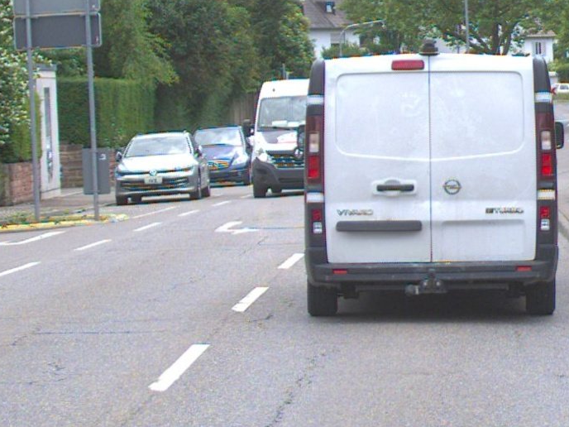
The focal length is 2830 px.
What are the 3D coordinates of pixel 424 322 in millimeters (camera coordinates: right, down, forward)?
(1018, 787, 20591)

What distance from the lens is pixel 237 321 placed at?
20.7m

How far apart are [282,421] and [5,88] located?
40365 mm

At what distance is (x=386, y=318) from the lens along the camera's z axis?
21.0 m

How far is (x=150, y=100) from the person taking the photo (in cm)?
7798

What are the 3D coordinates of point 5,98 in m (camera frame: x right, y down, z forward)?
(-5.28, -2.18, 54.18)

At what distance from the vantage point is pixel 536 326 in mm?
20118

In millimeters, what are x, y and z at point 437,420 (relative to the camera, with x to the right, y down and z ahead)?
(758, 1017, 14028)

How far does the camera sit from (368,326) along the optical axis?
20054 millimetres

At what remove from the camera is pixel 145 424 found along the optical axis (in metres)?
14.0

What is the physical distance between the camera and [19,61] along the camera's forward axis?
5394 cm

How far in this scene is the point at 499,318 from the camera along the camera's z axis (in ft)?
68.4

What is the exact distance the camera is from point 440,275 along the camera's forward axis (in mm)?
19667
